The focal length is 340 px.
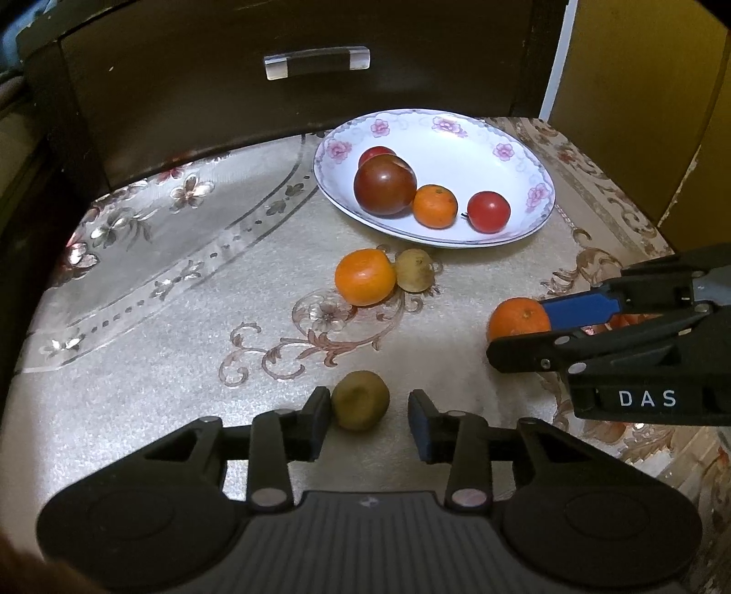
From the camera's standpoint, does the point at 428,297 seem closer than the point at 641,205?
Yes

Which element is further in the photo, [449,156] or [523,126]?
[523,126]

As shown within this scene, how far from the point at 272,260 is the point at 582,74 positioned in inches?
35.78

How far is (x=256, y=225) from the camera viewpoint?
0.232 meters

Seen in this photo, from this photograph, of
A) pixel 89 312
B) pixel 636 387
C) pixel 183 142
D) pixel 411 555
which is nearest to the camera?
pixel 411 555

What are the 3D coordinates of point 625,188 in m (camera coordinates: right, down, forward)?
(0.606, -0.303, 0.589)

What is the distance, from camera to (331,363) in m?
0.177

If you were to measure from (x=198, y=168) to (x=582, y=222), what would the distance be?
13.52 inches

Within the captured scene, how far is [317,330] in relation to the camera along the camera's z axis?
0.614 ft

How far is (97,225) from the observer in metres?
0.230

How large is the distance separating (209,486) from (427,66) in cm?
35.2

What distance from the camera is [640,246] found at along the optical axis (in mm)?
229

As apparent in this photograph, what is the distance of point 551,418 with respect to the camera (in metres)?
0.159

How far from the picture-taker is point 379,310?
0.643 feet

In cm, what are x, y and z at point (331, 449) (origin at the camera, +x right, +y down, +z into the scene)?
(-1.7, 6.3, 15.2)

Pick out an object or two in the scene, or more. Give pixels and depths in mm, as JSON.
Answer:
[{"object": "dark tomato", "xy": [384, 184], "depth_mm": 200}, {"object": "metal handle", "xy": [316, 63], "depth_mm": 220}, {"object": "patterned tablecloth", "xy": [160, 329], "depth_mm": 181}, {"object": "white floral plate", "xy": [509, 141], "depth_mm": 250}, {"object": "brownish-green fruit", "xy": [414, 269], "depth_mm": 187}, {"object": "small orange", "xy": [435, 206], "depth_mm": 207}]

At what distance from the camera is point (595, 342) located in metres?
0.104

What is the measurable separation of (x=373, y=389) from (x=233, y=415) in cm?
7.4
